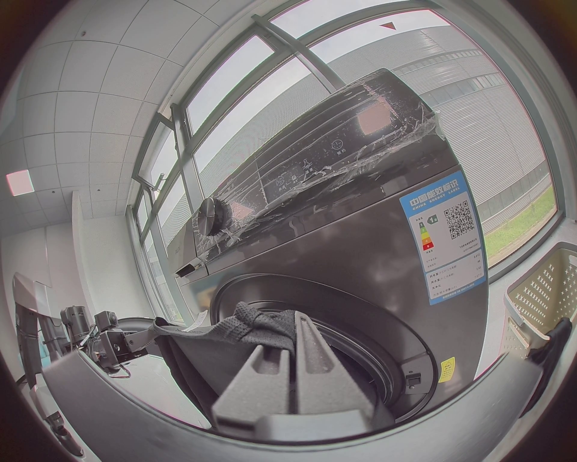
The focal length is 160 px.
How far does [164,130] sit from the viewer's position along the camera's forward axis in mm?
1585

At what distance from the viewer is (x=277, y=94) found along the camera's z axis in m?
0.936

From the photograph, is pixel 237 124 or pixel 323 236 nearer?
pixel 323 236

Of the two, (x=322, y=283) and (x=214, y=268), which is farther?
(x=214, y=268)

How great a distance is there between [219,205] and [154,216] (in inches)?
116.13

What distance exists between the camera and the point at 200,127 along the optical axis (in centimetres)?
126.8

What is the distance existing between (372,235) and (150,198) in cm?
330.8

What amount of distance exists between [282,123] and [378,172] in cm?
112.5

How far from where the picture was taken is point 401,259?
120 mm

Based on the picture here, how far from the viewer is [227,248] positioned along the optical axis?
0.219 m

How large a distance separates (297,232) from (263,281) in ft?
0.307

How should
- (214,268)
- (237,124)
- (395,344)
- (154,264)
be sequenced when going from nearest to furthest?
(395,344), (214,268), (237,124), (154,264)

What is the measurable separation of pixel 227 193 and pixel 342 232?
162 millimetres

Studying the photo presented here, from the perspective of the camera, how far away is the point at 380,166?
114 mm

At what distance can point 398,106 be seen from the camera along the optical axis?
0.304 feet

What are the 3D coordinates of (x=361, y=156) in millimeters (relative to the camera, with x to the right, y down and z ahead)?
(60, -62, 115)

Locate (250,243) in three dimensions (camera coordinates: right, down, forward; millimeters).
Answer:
(-49, 17, 196)

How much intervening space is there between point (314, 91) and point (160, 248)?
2.890 meters

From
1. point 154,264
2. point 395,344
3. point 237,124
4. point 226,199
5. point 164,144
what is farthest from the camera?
point 154,264

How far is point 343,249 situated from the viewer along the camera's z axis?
144mm

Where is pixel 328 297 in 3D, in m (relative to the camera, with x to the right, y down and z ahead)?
(0.046, 0.076, 0.166)

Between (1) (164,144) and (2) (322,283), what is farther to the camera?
(1) (164,144)

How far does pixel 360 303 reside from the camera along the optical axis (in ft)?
0.485
